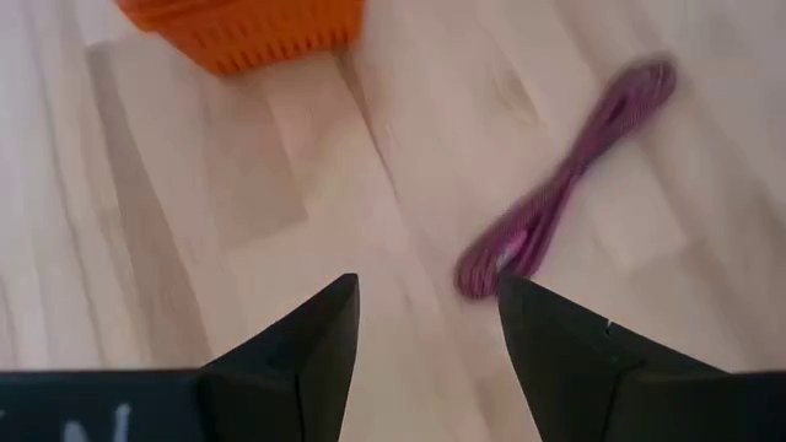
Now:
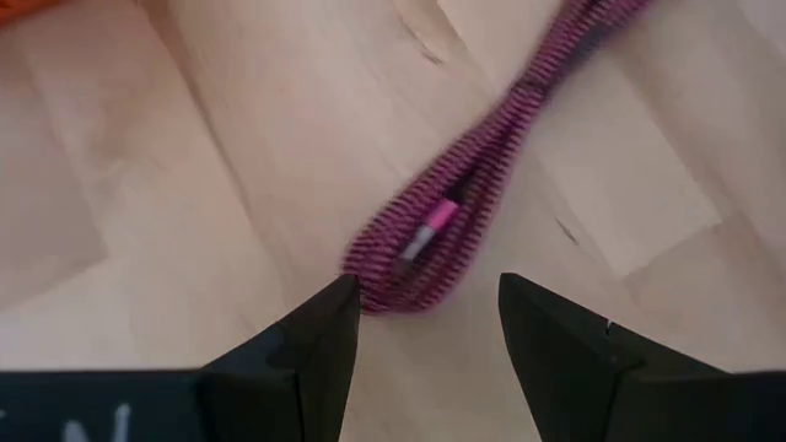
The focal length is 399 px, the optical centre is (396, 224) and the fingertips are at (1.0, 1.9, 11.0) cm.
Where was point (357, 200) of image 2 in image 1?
[472, 212]
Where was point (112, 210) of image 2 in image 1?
[313, 194]
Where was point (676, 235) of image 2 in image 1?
[660, 253]
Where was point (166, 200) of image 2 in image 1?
[348, 193]
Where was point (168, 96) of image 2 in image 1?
[352, 127]
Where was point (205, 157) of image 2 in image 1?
[374, 170]
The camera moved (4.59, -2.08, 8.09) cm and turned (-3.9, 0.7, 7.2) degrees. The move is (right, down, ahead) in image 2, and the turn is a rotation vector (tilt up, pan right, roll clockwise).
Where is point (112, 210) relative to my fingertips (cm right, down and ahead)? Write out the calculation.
Match in image 1: (313, 194)
Lens distortion: small
With the camera's turn undone = (313, 194) rotated by (3.9, -0.7, -7.2) degrees = (302, 178)
Disparity in x = 302 - 112 = 190 px
Pixels from centre = 302 - 396 = -94 px
Depth = (focal length * move right - pixels from centre * move ahead) / disparity = (399 * 4.59 - (-94) * 8.09) / 190 = (1831.41 - (-760.46)) / 190 = 2591.87 / 190 = 13.6 cm
Right of the camera = (x - centre x) * depth / focal length = (112 - 396) * 13.6 / 399 = -9.7 cm
Down from the camera = (y - centre y) * depth / focal length = (210 - 224) * 13.6 / 399 = -0.5 cm
From the fingertips = (right, down, depth) - fingertips = (-9.7, -0.5, 13.6) - (1.0, 1.9, 11.0) = (-10.7, -2.4, 2.6) cm
If I closed now, would that point be between the fingertips? no
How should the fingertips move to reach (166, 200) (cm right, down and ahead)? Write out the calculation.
Match in image 1: (348, 193)
Lens distortion: small
With the camera's turn undone = (348, 193) rotated by (3.9, -0.7, -7.2) degrees = (337, 172)
Disparity in x = 337 - 166 = 171 px
Pixels from centre = 337 - 396 = -59 px
Depth = (focal length * move right - pixels from centre * move ahead) / disparity = (399 * 4.59 - (-59) * 8.09) / 171 = (1831.41 - (-477.31)) / 171 = 2308.72 / 171 = 13.5 cm
Right of the camera = (x - centre x) * depth / focal length = (166 - 396) * 13.5 / 399 = -7.8 cm
Down from the camera = (y - centre y) * depth / focal length = (200 - 224) * 13.5 / 399 = -0.8 cm
From the fingertips = (right, down, depth) - fingertips = (-7.8, -0.8, 13.5) - (1.0, 1.9, 11.0) = (-8.8, -2.7, 2.5) cm
If I closed now, would that point be between the fingertips? no
